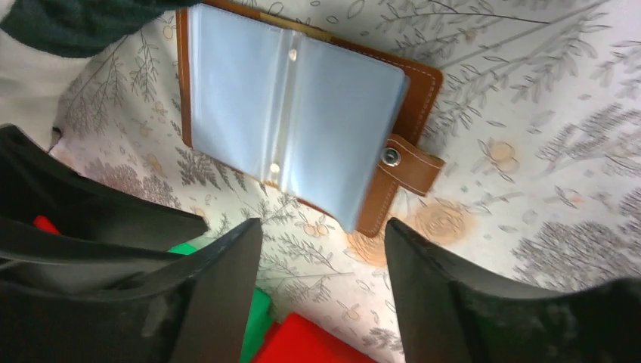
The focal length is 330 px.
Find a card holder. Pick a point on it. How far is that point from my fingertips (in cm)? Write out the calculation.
Where the fingertips would meet: at (321, 225), depth ≈ 14.9 cm
Card holder: at (317, 91), depth ≈ 17.5 cm
Ahead = object depth − fingertip depth = 17.5 − 14.9 = 2.6 cm
Right of the fingertips ≈ -0.3 cm
Down from the fingertips ≈ -6.9 cm
Distance = √(ahead² + right² + down²) = √(2.6² + (-0.3)² + (-6.9)²) = 7.4 cm
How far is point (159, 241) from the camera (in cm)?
21.4
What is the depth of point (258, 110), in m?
0.194
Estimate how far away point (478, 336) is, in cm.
6.0
